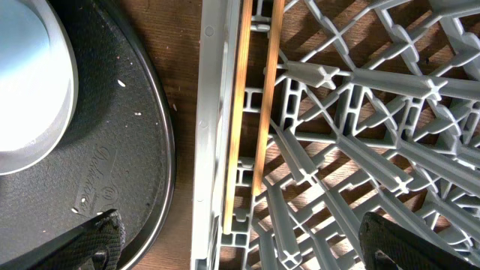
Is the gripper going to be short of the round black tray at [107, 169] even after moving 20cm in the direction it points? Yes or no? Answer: no
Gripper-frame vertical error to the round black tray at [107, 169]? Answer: down 5.4cm
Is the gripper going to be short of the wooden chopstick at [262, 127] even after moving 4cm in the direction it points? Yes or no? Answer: yes
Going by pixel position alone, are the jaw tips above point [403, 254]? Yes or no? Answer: yes
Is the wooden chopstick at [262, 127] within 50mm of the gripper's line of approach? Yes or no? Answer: yes
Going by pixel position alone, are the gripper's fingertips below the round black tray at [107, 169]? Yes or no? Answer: yes
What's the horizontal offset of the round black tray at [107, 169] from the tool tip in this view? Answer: left 12.3cm
